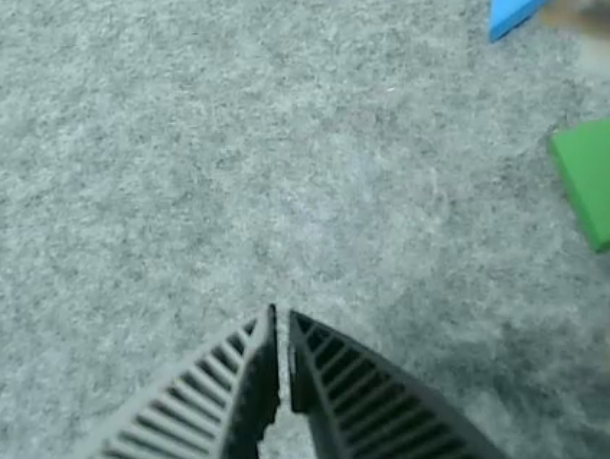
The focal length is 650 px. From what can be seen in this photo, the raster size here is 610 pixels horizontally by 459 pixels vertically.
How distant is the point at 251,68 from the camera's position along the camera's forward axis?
0.244 meters

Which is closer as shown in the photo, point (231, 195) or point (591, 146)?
point (591, 146)

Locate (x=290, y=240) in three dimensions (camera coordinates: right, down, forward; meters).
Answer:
(-0.005, 0.003, 0.206)

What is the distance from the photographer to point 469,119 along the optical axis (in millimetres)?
212

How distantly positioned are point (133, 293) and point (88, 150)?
0.064 m

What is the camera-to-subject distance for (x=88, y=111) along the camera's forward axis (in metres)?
0.253

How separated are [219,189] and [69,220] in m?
0.053

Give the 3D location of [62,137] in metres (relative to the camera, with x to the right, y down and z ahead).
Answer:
(-0.090, -0.034, 0.249)

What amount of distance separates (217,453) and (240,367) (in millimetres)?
21

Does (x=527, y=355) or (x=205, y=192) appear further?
(x=205, y=192)

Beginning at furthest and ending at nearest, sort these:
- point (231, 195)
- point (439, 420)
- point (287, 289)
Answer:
point (231, 195), point (287, 289), point (439, 420)

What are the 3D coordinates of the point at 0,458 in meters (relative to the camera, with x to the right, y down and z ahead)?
(-0.088, 0.066, 0.197)

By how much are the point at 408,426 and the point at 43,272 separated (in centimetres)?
16.4

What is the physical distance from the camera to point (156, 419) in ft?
0.316

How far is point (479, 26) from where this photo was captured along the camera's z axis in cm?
22.9

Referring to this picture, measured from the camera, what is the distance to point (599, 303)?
173 millimetres

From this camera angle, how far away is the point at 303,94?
232 mm

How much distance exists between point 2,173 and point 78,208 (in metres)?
0.039

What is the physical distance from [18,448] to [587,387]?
161mm

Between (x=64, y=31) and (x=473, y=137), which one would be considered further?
(x=64, y=31)

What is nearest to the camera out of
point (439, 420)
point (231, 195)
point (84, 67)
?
point (439, 420)

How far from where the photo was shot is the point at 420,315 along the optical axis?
0.184 m

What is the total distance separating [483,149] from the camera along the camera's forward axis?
0.672 ft
